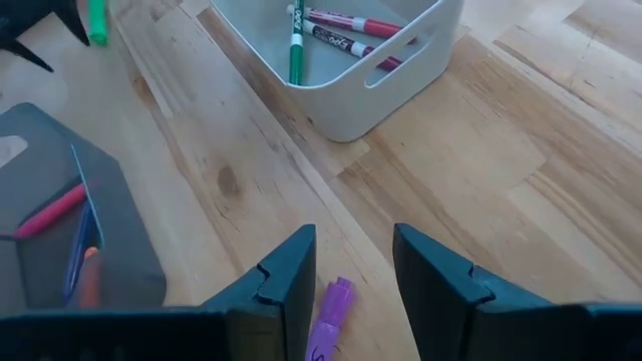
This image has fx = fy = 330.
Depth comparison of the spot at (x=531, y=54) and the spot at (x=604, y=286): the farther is the spot at (x=531, y=54).
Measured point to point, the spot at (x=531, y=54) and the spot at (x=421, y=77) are 8.8 centimeters apart.
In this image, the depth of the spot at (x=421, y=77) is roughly 24.4 centimeters.
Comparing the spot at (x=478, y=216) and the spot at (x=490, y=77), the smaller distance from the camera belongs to the spot at (x=478, y=216).
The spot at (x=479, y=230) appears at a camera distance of 21.1 centimeters.
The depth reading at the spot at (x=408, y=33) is 18.9 centimeters.
